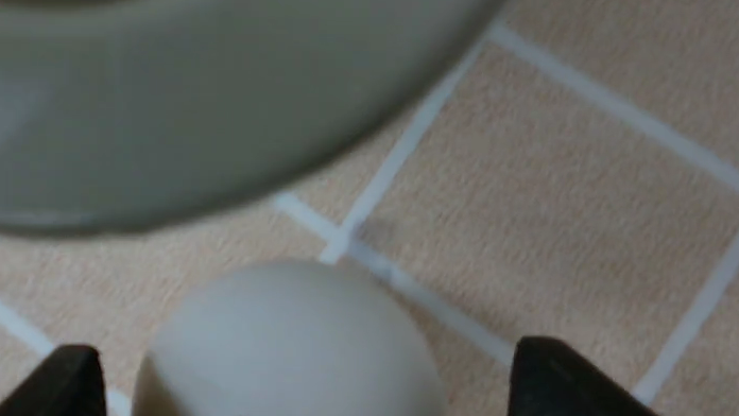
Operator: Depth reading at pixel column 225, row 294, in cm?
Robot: 11.3 cm.
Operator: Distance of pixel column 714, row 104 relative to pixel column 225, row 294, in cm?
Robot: 8.0 cm.
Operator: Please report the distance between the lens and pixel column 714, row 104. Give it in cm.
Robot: 14.8 cm.
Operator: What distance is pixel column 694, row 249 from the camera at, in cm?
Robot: 14.6 cm.
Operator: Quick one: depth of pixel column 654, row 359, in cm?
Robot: 14.5 cm.
